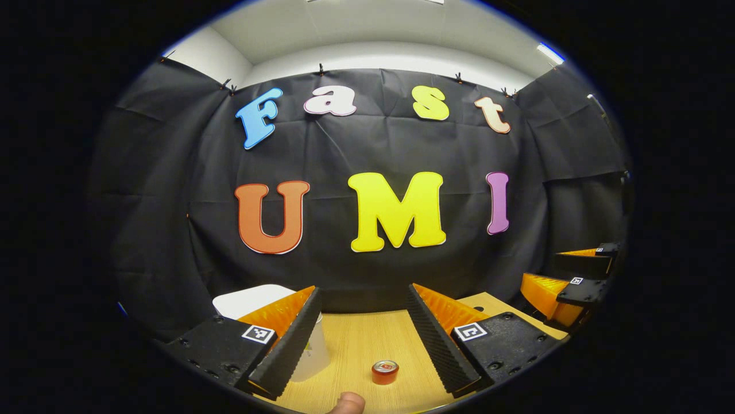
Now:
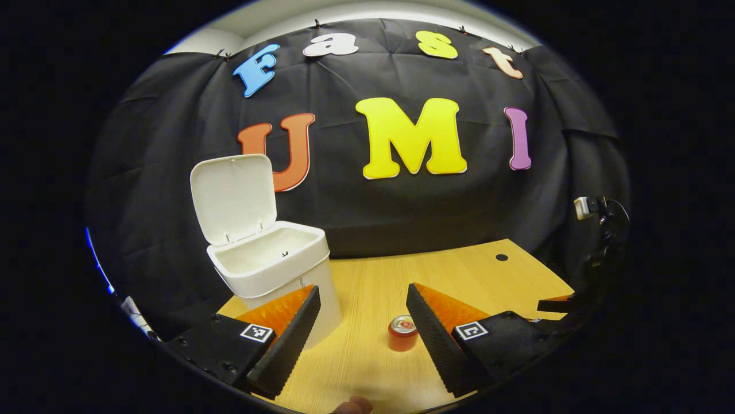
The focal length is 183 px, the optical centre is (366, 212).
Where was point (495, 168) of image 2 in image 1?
[473, 235]
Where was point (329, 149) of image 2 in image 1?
[321, 220]
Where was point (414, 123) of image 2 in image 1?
[400, 200]
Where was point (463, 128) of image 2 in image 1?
[445, 200]
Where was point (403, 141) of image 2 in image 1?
[389, 218]
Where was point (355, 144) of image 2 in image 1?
[345, 216]
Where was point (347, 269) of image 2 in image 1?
[334, 323]
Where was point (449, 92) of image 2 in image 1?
[435, 161]
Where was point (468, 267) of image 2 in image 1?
hidden
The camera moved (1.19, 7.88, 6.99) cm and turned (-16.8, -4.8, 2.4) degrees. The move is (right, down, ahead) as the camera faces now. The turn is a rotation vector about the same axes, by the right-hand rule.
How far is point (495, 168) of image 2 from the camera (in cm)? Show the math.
Same point in image 1: (473, 235)
Lens distortion: too large to triangulate
Depth: about 51.8 cm
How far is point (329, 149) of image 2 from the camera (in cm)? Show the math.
Same point in image 1: (321, 220)
Lens distortion: too large to triangulate
Depth: about 53.9 cm
